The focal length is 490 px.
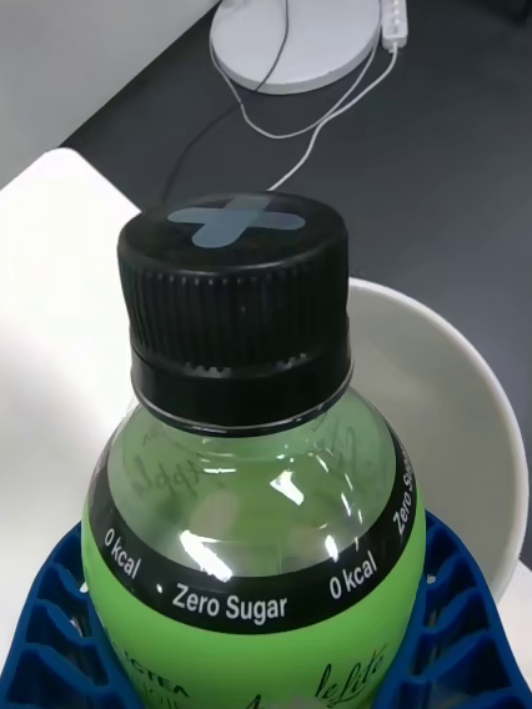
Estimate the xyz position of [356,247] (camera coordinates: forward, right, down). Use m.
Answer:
(1.339, 0.247, -0.293)

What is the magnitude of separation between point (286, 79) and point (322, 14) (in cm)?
29.6

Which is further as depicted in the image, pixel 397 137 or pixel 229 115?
pixel 229 115

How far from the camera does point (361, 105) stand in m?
1.497

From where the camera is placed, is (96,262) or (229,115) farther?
(229,115)

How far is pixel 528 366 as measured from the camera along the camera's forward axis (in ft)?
3.800

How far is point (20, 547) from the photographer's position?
498 millimetres

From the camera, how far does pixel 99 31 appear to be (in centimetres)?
148.4

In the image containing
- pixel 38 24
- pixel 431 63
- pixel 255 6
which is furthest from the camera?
pixel 255 6

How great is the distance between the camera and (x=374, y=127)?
4.793ft

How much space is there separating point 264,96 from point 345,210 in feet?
1.746

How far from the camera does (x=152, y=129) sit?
1.619m

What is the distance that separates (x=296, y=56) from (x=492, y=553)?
1.701 metres

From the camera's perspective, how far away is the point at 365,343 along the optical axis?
1.088 feet

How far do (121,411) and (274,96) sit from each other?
1397mm

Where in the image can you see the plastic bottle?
[250, 523]

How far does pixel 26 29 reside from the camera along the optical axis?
1.316 m

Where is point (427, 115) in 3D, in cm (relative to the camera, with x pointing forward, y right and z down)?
(144.2, 48.3, -71.5)
